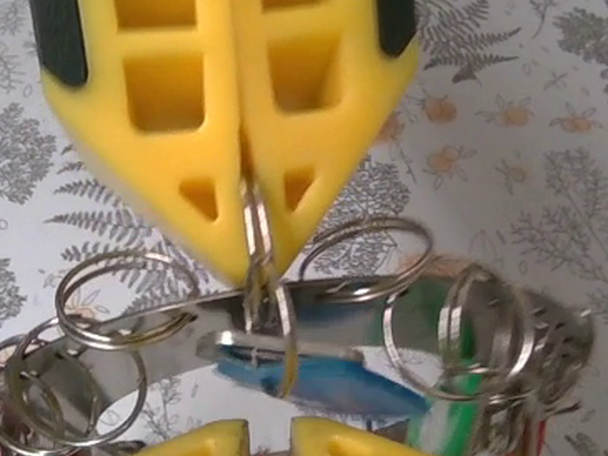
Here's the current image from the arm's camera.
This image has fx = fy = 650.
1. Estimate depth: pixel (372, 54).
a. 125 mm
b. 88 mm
b. 88 mm
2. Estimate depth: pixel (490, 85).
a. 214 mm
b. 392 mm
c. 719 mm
b. 392 mm
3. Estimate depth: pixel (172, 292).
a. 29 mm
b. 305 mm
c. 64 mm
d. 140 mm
b. 305 mm
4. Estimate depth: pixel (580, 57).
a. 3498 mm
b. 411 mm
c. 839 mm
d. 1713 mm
b. 411 mm
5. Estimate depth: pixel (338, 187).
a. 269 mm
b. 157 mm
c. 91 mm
c. 91 mm
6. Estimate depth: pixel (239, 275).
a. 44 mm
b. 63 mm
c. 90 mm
c. 90 mm
